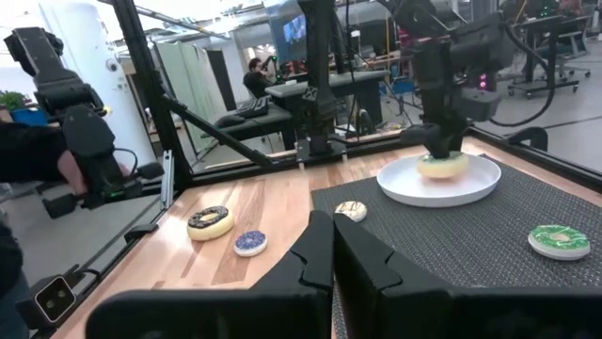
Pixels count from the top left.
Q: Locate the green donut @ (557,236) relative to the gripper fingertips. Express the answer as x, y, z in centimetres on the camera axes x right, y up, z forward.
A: [25.9, -5.1, 21.5]
